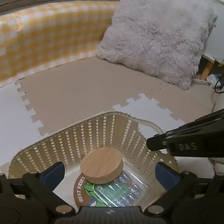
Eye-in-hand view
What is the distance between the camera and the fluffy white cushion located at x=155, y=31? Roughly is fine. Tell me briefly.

Roughly 40 cm from the viewpoint.

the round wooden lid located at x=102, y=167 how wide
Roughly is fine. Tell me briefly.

Approximately 7 cm.

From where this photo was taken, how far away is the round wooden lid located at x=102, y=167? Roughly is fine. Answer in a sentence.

It's about 23 cm away.

